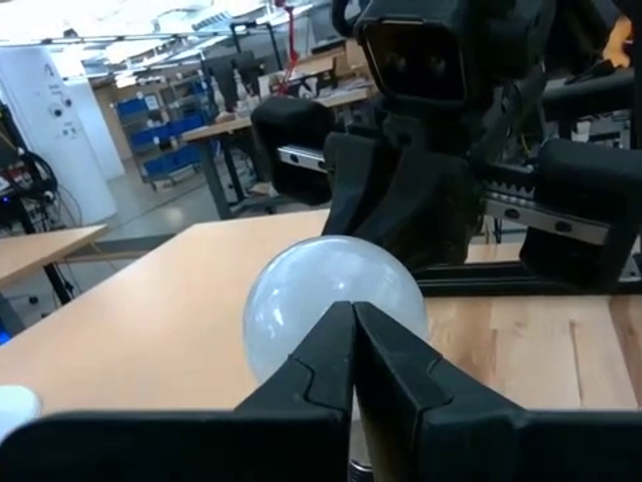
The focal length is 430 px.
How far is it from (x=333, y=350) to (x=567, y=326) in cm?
55.1

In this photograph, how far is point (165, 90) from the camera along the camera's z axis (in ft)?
18.286

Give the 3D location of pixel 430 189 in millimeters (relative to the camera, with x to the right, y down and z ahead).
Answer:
(44, -21, 177)

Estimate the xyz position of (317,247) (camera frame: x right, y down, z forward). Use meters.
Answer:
(-0.001, 0.002, 0.139)

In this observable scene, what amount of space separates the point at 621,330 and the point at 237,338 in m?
0.521

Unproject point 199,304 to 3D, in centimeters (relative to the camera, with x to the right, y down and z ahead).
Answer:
(-23.8, 12.5, 84.3)

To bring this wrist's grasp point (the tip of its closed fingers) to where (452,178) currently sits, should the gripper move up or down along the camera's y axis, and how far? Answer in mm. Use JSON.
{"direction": "up", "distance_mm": 45}

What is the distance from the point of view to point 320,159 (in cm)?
23.3

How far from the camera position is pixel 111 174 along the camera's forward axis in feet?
17.980

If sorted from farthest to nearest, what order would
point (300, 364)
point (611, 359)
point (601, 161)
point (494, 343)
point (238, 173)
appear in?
point (238, 173) → point (494, 343) → point (611, 359) → point (601, 161) → point (300, 364)

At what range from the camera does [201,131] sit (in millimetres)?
2714

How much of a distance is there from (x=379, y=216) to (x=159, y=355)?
24.60 inches

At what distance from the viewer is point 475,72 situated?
7.00 inches

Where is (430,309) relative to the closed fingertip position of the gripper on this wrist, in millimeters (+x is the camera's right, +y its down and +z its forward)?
(151, 81, 528)

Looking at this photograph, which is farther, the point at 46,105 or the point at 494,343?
the point at 46,105

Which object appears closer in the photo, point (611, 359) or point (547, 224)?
point (547, 224)

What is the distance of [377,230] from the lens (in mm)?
176

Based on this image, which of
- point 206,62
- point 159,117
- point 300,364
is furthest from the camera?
point 159,117

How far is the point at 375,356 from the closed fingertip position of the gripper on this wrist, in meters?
0.032

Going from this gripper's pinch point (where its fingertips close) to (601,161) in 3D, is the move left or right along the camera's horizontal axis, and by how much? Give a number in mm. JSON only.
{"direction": "right", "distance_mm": 95}

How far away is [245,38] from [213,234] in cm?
385.8

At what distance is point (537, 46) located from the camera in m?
0.178

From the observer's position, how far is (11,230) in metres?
2.263

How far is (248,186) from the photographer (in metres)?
3.541

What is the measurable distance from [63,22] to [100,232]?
468.6cm

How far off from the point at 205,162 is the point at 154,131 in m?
3.007

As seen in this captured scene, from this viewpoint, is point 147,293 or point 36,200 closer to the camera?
point 147,293
